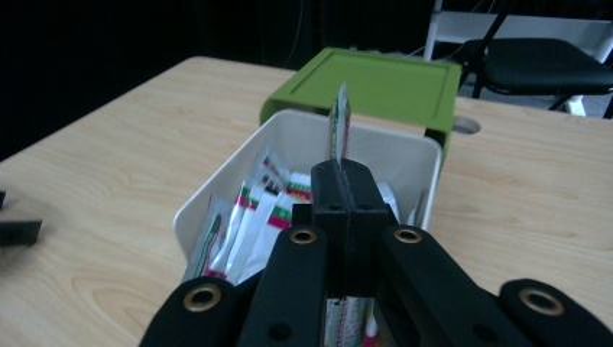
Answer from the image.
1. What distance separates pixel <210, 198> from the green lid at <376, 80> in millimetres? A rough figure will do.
176 mm
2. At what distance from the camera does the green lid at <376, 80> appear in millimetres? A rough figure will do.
277 mm
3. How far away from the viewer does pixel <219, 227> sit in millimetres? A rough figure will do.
203 mm
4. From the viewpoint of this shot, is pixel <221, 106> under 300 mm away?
no
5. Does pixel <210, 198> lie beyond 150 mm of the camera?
yes
